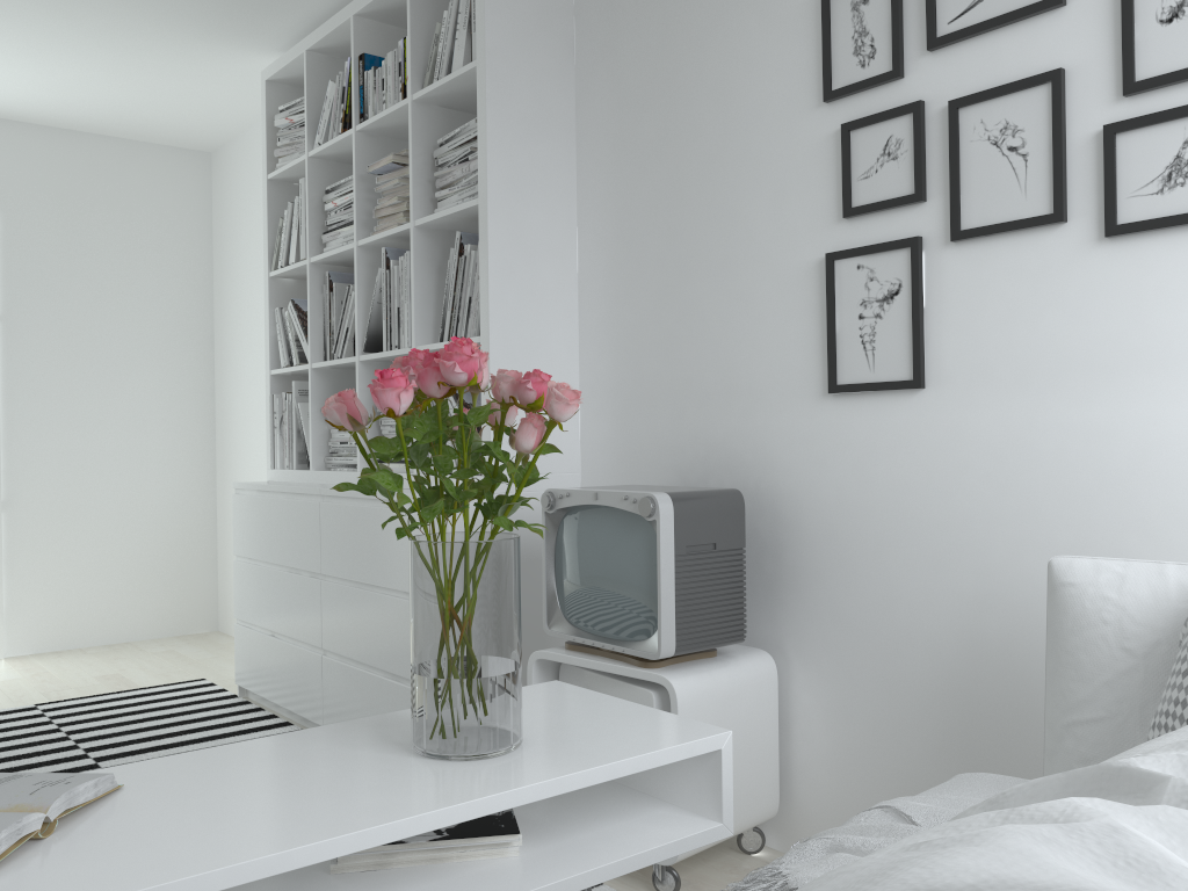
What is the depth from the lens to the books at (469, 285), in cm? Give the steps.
Opposite edges: (475, 245), (468, 337)
True span parallel to the image plane ≈ 27.2 cm
Apparent span = √((475 - 468)² + (337 - 245)²) = 92 px
Focal length ≈ 1030 px
Depth = focal length × true span / apparent span = 1030 × 27.2 / 92 = 304.5 cm
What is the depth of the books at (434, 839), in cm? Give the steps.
Opposite edges: (353, 854), (520, 838)
True span parallel to the image plane ≈ 24.6 cm
Apparent span = √((520 - 353)² + (854 - 838)²) = 168 px
Depth = focal length × true span / apparent span = 1030 × 24.6 / 168 = 150.8 cm
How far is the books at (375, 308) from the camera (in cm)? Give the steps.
Opposite edges: (378, 269), (377, 352)
True span parallel to the image plane ≈ 27.2 cm
Apparent span = √((378 - 377)² + (352 - 269)²) = 83 px
Depth = focal length × true span / apparent span = 1030 × 27.2 / 83 = 337.5 cm
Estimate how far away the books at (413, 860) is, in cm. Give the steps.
Opposite edges: (330, 866), (519, 849)
True span parallel to the image plane ≈ 28.0 cm
Apparent span = √((519 - 330)² + (866 - 849)²) = 190 px
Depth = focal length × true span / apparent span = 1030 × 28.0 / 190 = 151.8 cm
